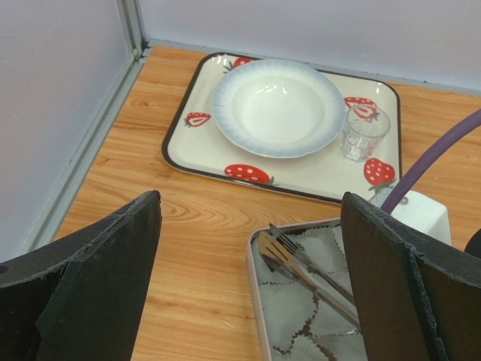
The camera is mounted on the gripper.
Prompt: Left or right: which way must the jaws travel to line up with the strawberry-patterned tray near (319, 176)?
Response: Easy: right.

Prompt: Forward distance along the tool axis, fingertips to the strawberry-patterned tray (inches)?
Response: 10.2 inches ahead.

